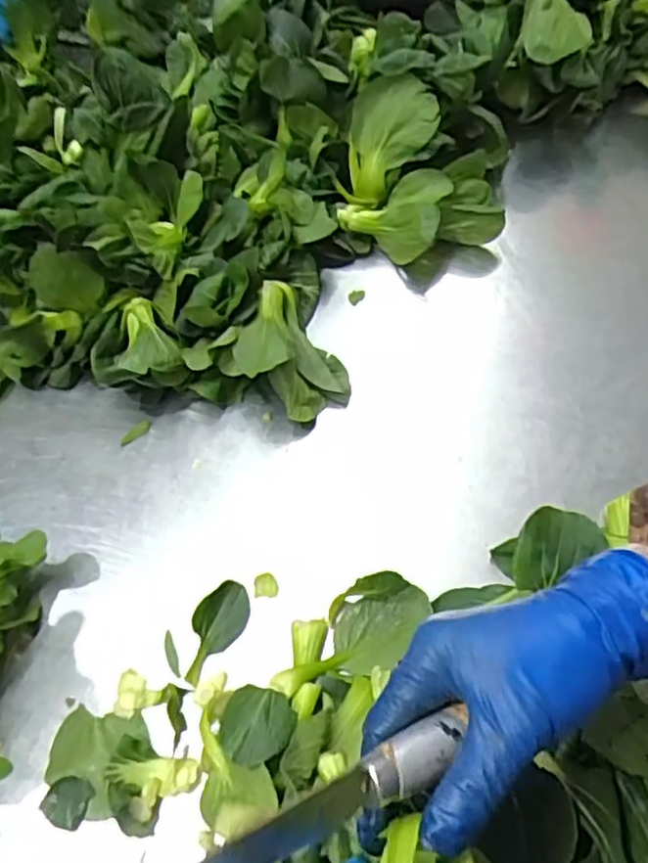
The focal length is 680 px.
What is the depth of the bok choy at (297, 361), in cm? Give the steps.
Edges: (263, 280), (346, 404)
Physical size ≈ 11.6 cm
Apparent size = √((346 - 263)² + (404 - 280)²) = 149 px
Depth = focal length × physical size / apparent size = 680 × 11.6 / 149 = 52.9 cm
